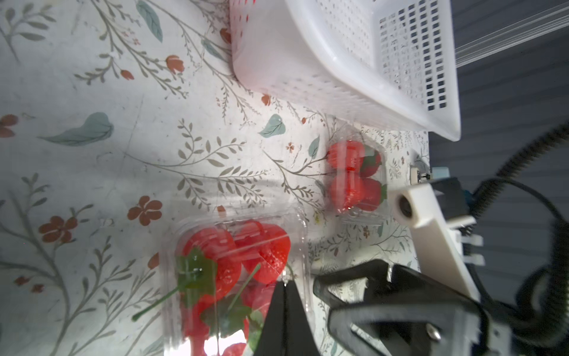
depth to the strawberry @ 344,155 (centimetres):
21.8
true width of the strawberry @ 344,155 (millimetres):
40
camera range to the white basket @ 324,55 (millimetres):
78
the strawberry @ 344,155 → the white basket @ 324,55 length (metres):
0.150
